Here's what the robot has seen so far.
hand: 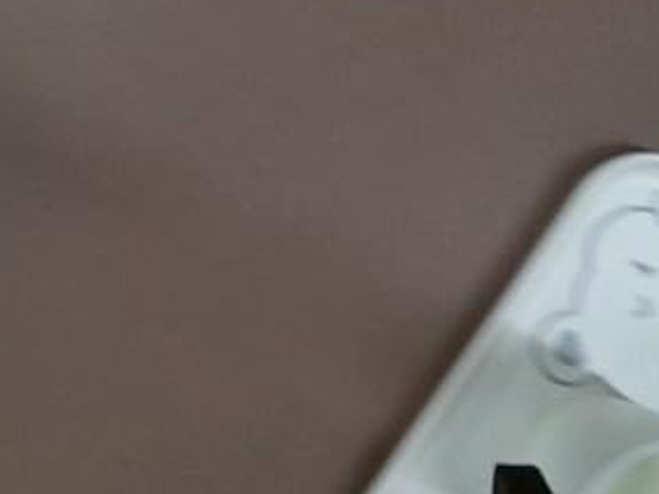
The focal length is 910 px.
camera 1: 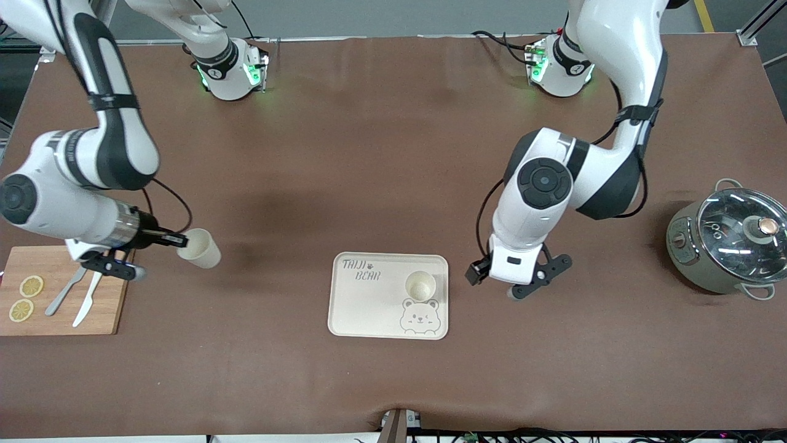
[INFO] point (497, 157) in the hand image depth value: 37.3 centimetres
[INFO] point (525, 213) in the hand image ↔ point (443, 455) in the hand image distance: 10.5 centimetres
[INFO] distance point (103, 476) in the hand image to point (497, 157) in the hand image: 21.1 centimetres
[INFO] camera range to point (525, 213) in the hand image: 37.7 centimetres
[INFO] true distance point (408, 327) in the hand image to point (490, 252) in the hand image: 4.6 centimetres
